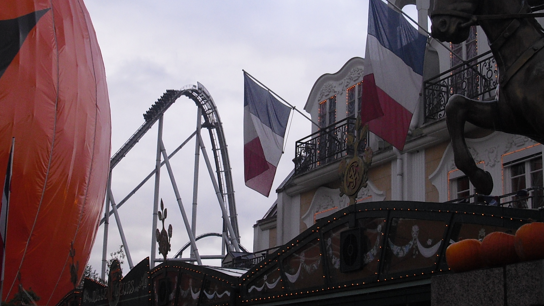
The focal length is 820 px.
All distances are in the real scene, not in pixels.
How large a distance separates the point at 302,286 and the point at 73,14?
62.5ft

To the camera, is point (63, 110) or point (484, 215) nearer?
point (484, 215)

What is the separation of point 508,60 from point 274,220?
22749 mm

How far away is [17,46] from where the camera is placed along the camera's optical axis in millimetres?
25848

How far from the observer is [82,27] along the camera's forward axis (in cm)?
3080

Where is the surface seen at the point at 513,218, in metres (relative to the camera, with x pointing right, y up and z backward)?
(2.82, -0.77, -9.50)

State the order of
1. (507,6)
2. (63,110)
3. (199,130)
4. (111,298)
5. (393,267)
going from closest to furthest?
(507,6), (393,267), (111,298), (63,110), (199,130)

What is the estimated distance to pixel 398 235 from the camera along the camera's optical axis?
1181 cm

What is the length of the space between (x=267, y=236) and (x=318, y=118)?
6696mm

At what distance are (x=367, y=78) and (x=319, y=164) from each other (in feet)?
21.9

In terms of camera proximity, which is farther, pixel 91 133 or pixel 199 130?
pixel 199 130

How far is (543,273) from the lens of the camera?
6.19m

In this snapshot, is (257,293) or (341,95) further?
(341,95)

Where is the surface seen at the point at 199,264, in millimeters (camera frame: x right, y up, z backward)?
(-1614, -2488, -18571)

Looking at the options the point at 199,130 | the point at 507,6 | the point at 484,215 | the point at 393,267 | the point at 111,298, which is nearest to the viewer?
the point at 507,6

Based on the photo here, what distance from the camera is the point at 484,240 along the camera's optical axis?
6933 millimetres

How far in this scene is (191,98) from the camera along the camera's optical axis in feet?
133

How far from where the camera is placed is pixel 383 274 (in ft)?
39.5

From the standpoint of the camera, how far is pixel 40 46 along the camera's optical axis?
88.3 feet

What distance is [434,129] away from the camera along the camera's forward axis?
19123 mm

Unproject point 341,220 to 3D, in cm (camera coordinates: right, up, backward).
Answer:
(110, -107, -1313)

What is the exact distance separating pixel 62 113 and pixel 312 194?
8979 mm

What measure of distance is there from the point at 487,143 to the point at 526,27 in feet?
36.9
